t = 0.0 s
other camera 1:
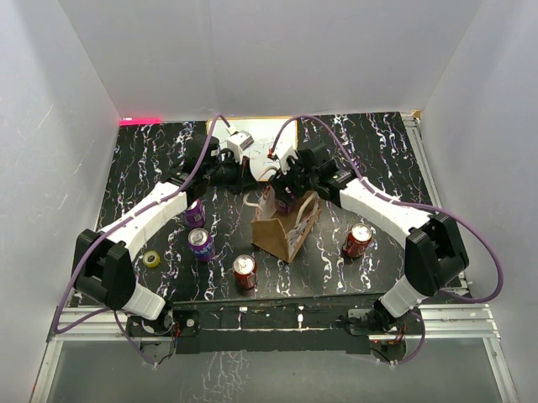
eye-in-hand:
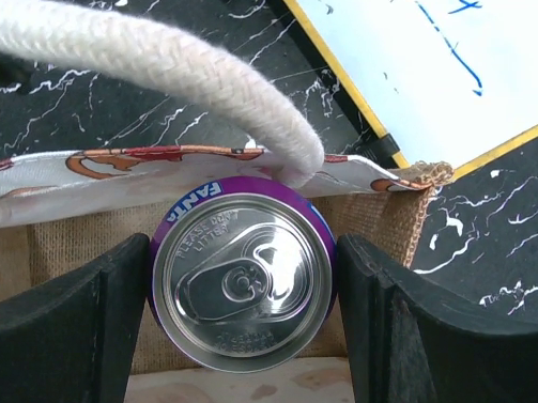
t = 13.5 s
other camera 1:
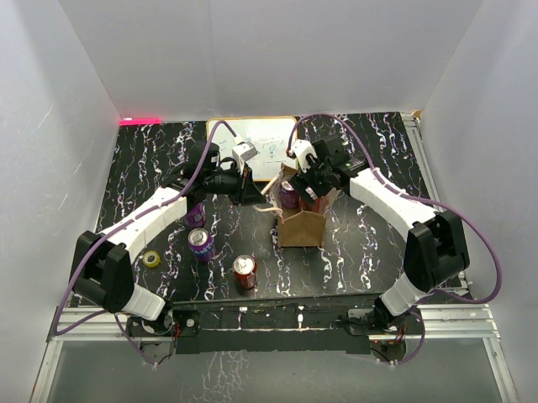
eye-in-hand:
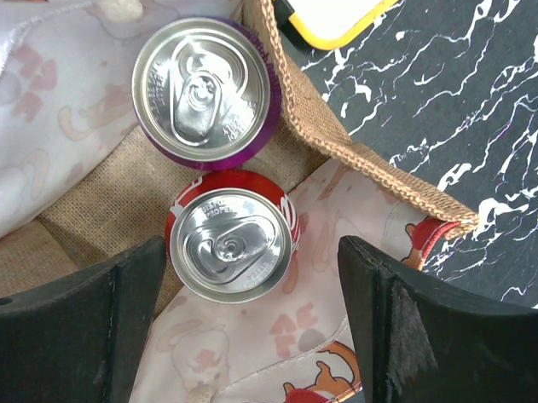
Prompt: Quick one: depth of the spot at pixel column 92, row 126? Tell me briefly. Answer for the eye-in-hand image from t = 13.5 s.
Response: Approximately 0.185 m.

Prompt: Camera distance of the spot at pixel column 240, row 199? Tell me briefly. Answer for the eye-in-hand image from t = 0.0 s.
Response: Roughly 0.126 m.

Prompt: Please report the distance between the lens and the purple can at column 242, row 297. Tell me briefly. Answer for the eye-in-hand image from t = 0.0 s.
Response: About 0.126 m.

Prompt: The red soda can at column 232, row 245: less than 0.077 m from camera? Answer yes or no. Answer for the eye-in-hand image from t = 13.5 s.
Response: No.

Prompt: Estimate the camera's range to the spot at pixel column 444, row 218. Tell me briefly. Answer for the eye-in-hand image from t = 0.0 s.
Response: 0.301 m or so.

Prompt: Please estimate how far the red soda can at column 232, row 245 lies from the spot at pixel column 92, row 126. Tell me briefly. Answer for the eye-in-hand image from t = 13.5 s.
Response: About 0.108 m, straight-line.

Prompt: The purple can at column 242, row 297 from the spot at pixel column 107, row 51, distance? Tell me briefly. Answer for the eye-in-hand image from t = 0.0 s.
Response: Close to 0.083 m.

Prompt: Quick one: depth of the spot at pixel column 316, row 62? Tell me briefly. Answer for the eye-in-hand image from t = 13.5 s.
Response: Around 0.245 m.

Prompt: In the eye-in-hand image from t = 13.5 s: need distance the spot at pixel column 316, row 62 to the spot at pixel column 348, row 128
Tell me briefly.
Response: Estimated: 0.054 m.

